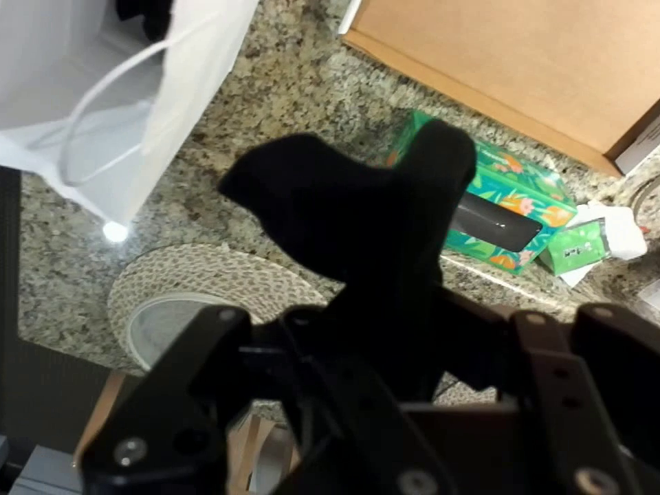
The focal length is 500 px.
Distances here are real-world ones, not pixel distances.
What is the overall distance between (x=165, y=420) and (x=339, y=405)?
31 millimetres

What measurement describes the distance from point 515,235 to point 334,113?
0.285 metres

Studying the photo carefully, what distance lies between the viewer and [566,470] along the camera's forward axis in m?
0.073

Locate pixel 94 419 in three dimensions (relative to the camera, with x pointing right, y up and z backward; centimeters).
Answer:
(-48.8, -35.6, -101.4)

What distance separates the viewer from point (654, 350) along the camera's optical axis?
0.114m

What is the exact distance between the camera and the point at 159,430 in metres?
0.086

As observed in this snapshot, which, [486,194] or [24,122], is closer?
[24,122]

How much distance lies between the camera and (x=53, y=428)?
113.53 inches

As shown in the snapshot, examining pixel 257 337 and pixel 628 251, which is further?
pixel 628 251

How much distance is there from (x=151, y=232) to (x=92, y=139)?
25.7 centimetres

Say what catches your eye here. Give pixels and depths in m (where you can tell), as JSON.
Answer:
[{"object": "black sock", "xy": [335, 199]}, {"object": "bag", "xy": [58, 76], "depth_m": 0.461}]

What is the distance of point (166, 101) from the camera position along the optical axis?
1.105 ft

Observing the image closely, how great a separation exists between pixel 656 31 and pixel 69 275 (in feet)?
2.701

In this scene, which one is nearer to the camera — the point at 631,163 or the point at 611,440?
the point at 611,440

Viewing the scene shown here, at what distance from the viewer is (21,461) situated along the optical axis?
10.241ft

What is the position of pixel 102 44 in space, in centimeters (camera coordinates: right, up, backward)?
(-25.1, 22.4, -54.0)

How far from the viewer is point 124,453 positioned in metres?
0.081

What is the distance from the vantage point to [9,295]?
7.087ft
